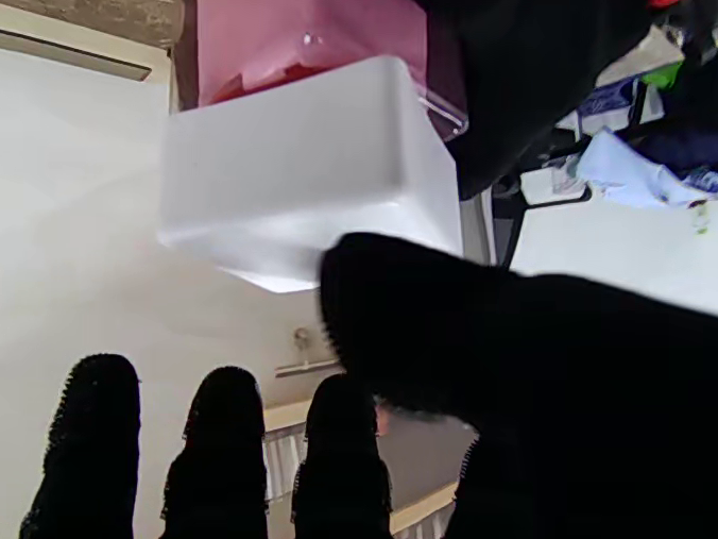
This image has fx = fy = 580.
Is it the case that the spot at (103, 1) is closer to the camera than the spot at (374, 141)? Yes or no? no
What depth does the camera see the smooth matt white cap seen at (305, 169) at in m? 0.114 m
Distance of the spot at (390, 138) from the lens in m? 0.108 m
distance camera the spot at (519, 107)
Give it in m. 0.165 m
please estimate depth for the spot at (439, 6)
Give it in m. 0.143 m
